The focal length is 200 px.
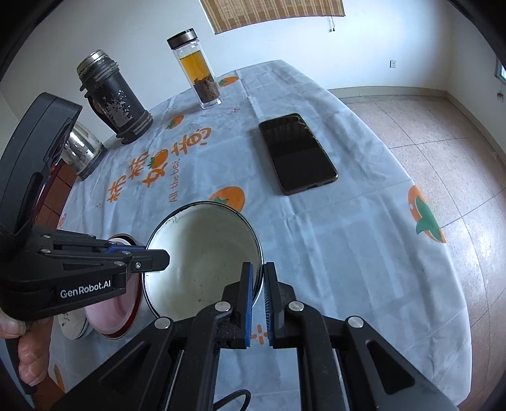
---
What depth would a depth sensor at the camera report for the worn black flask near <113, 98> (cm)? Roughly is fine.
About 35 centimetres
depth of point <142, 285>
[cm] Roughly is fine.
About 14 centimetres
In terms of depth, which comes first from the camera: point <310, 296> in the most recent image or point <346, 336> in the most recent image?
Point <346, 336> in the most recent image
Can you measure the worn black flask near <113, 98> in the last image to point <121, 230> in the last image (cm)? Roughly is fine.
About 38 centimetres
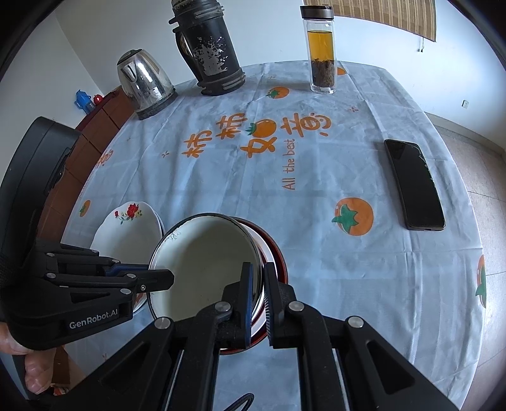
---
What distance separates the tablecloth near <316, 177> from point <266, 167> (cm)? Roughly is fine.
About 8 centimetres
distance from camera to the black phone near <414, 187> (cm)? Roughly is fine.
About 21 centimetres
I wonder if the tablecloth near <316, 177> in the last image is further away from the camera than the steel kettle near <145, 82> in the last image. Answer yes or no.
No
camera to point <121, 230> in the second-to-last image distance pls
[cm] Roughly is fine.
About 29 centimetres
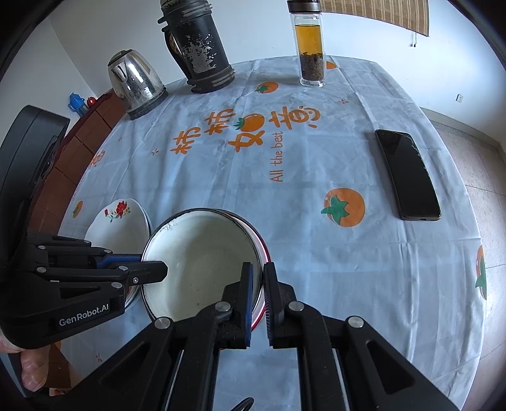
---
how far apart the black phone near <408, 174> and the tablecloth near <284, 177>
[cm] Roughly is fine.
About 18 centimetres
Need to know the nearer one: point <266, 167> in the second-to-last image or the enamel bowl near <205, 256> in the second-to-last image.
The enamel bowl near <205, 256> in the second-to-last image
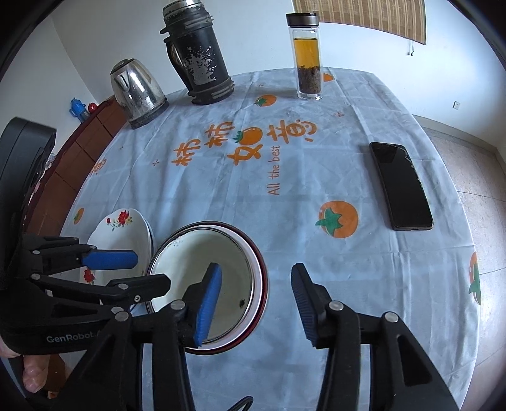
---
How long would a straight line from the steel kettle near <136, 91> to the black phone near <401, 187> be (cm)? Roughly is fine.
About 72 centimetres
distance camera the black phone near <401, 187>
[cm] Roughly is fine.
About 22 centimetres
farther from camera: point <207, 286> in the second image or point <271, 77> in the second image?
Point <271, 77> in the second image
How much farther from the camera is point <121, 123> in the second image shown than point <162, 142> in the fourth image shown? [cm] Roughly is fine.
133 centimetres
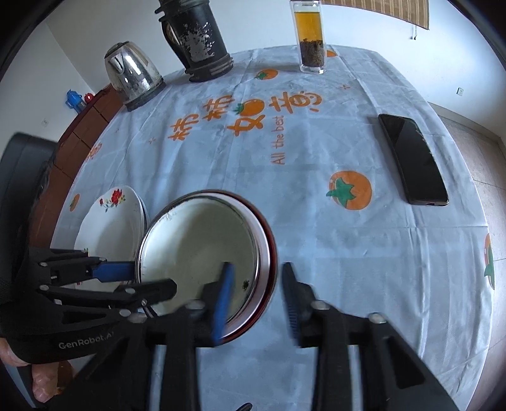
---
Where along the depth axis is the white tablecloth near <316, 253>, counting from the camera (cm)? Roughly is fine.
About 18 centimetres
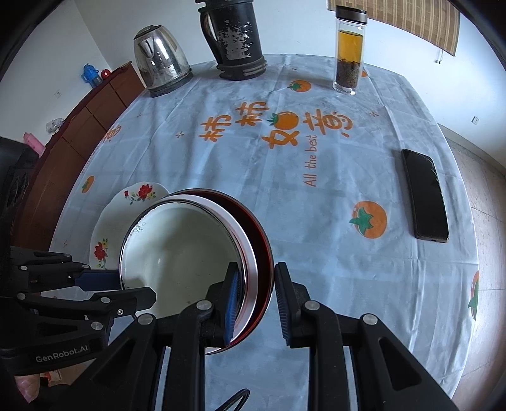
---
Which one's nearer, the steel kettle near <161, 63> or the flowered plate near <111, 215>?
The flowered plate
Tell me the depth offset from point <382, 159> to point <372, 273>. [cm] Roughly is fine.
About -6 centimetres
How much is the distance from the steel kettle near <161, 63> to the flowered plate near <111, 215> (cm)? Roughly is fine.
About 48 centimetres
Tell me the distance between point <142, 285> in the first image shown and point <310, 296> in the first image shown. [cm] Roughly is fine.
About 16 centimetres
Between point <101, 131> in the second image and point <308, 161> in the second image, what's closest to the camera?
Point <308, 161> in the second image
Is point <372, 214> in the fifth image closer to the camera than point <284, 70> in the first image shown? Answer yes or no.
Yes
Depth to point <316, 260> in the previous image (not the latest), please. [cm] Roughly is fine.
About 18 centimetres
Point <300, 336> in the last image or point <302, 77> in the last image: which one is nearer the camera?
Point <300, 336> in the last image
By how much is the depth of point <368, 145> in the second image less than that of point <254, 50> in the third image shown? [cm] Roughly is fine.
22 centimetres
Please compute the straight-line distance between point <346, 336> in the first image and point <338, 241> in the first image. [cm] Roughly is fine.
About 14 centimetres
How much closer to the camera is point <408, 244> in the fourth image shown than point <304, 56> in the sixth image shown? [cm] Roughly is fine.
27 centimetres
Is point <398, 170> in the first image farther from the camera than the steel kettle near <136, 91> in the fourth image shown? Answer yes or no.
No
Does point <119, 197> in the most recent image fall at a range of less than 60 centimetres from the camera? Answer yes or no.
Yes
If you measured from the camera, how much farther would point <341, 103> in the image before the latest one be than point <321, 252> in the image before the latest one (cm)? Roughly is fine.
About 9 centimetres
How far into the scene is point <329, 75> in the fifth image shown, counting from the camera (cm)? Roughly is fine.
About 32 centimetres
